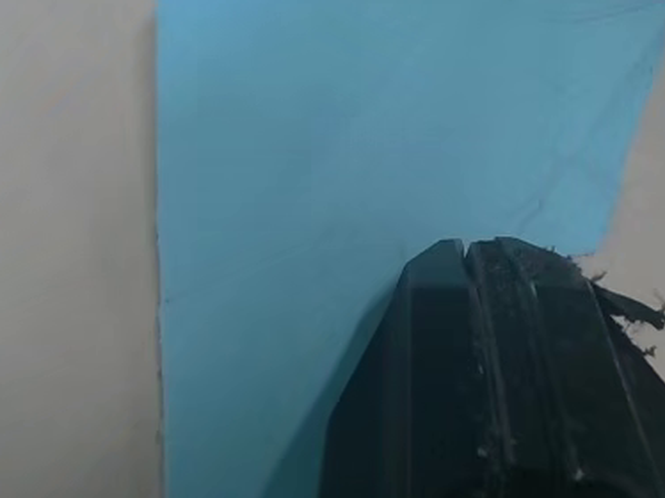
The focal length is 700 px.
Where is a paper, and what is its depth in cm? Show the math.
Location: (402, 70)
Edge pixels: (158, 204), (613, 199)
Size in pixels = √((613 − 158)² + (204 − 199)²) = 455 px
Real size ≈ 6.8 cm
Distance from the camera = focal length × real size ÷ size in pixels = 700 × 6.8 ÷ 455 = 10.5 cm
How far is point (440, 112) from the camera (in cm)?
11.0
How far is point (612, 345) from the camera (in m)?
0.066
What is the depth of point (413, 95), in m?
0.110
